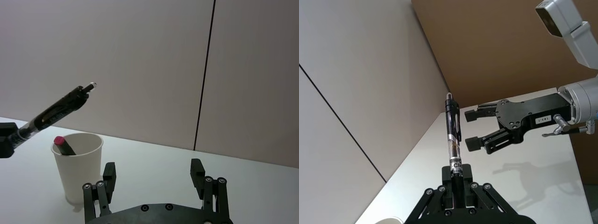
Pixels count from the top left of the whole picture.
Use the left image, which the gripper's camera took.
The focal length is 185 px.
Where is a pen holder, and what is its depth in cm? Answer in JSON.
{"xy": [79, 165], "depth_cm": 30.2}
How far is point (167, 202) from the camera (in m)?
0.36
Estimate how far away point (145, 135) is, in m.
0.57
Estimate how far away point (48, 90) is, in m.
0.61
